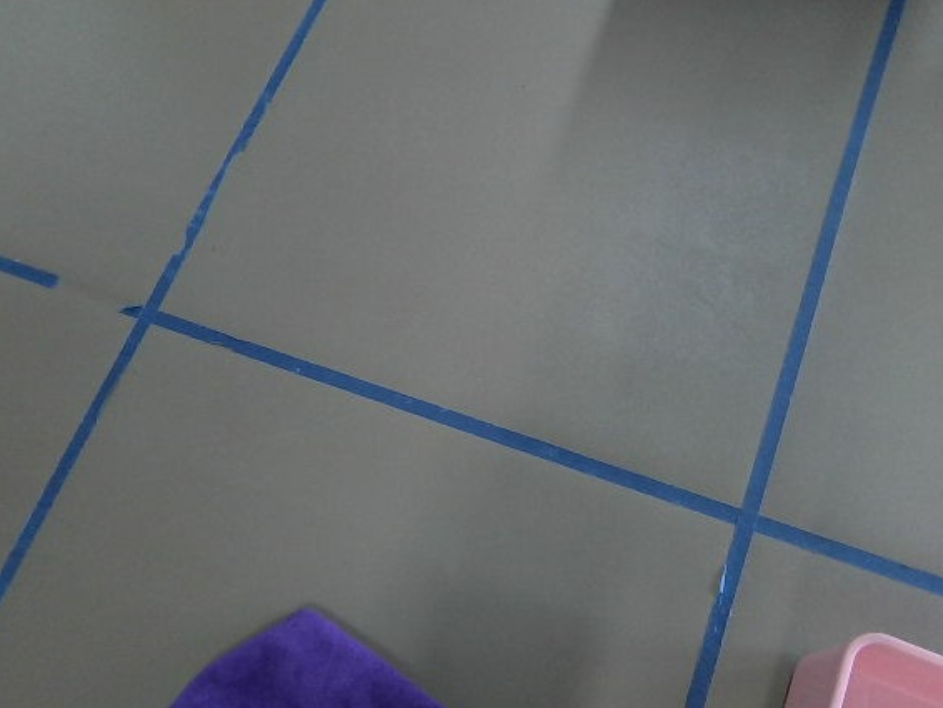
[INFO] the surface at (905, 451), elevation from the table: 0 mm
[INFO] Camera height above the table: 453 mm
